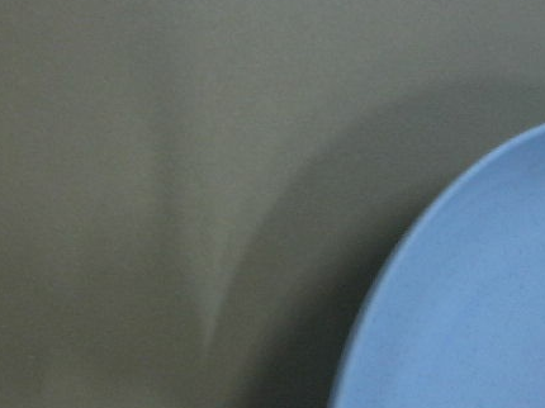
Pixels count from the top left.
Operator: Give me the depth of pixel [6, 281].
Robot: Approximately 14.6 cm.
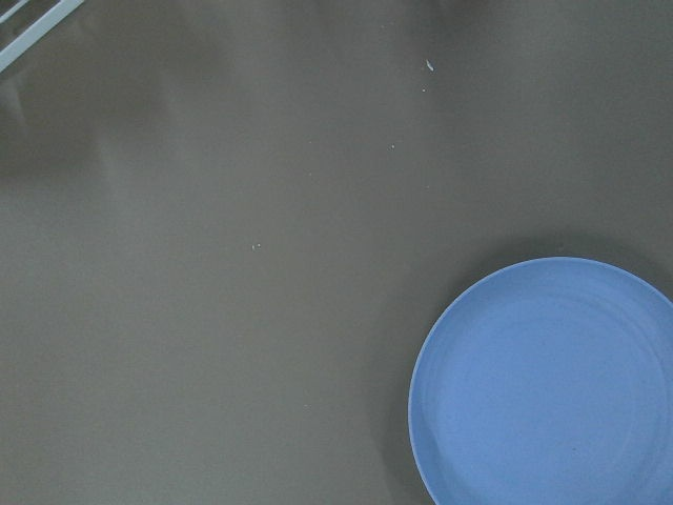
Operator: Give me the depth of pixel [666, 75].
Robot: Approximately 39.2 cm.
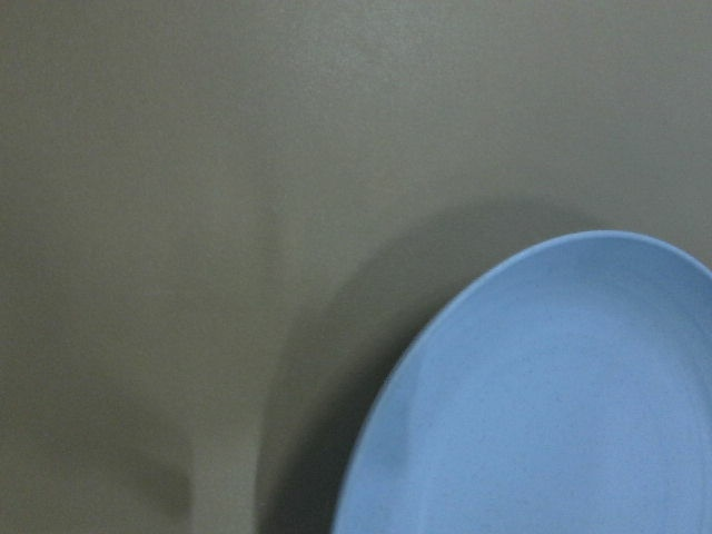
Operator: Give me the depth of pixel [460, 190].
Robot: Approximately 19.4 cm.
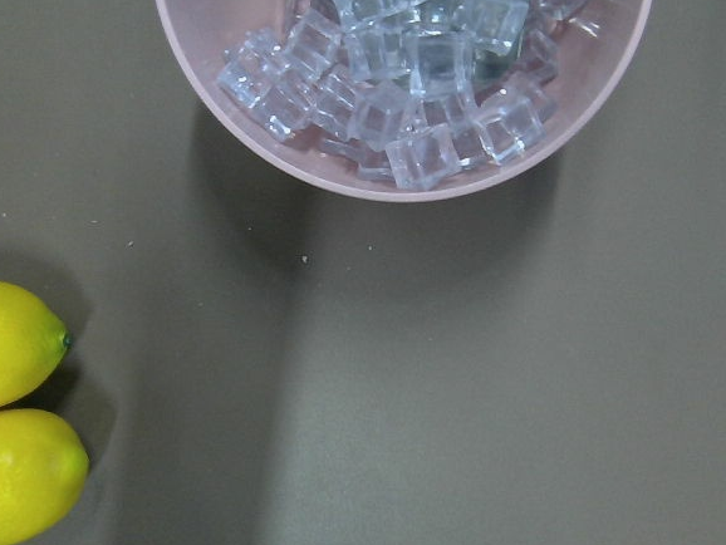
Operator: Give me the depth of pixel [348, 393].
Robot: Approximately 33.4 cm.
